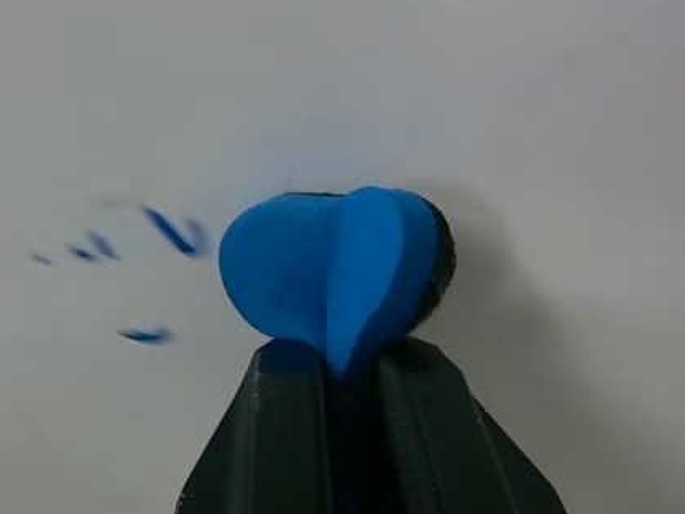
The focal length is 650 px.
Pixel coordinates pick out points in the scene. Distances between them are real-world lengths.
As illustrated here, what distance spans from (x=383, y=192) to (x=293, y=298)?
1.9 cm

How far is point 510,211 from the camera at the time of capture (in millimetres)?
97

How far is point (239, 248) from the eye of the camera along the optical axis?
9.8 cm

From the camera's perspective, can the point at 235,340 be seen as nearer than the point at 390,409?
No

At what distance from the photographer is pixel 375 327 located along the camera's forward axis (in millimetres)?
85

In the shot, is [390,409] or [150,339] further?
[150,339]

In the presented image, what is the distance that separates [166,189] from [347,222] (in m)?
0.028

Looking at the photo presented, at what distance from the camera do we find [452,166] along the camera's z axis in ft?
0.307

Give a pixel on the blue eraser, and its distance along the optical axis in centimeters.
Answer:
(331, 273), 9.0 centimeters

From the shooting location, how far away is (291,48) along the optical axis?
0.087 metres

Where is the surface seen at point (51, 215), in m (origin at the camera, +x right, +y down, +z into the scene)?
(-0.045, -0.006, 0.095)

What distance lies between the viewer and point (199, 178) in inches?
3.72

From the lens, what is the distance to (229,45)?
8.6 cm

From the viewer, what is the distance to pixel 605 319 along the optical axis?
0.104m

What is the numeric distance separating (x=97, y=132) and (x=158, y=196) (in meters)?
0.013

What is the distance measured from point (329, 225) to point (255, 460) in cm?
3.6

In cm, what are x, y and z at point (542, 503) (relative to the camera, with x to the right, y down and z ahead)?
(2.0, 2.5, 6.7)

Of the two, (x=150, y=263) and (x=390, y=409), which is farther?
(x=150, y=263)

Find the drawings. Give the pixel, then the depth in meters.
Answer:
(171, 232), 0.098 meters
